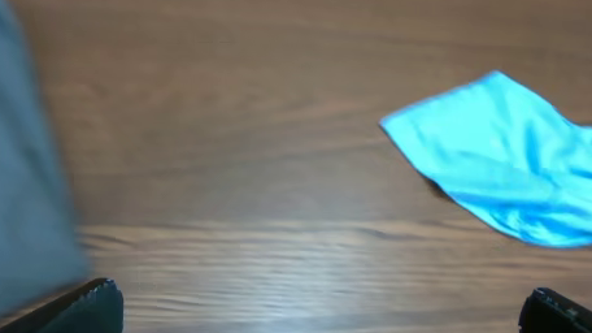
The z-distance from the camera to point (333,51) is 16.6 in.
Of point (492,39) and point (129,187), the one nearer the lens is point (129,187).
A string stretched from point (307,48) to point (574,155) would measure 11.7 in.
